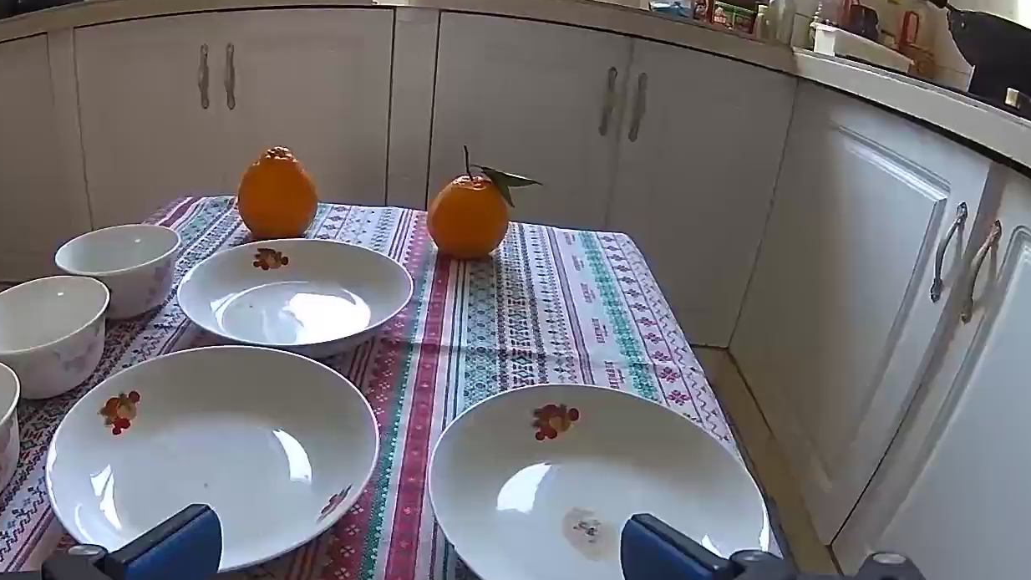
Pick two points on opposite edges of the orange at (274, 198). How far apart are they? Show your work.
Physical size ≈ 7.9 cm
Edges: (242, 219), (309, 177)
Size in pixels = sqrt((309 - 242)^2 + (219 - 177)^2) = 79 px
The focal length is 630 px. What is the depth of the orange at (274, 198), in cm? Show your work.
Distance from the camera = focal length * physical size / size in pixels = 630 * 7.9 / 79 = 63.0 cm
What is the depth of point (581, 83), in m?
1.10
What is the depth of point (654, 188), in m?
1.20
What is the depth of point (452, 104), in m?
1.16
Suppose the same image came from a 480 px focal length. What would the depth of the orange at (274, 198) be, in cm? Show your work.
Distance from the camera = focal length * physical size / size in pixels = 480 * 7.9 / 79 = 48.0 cm
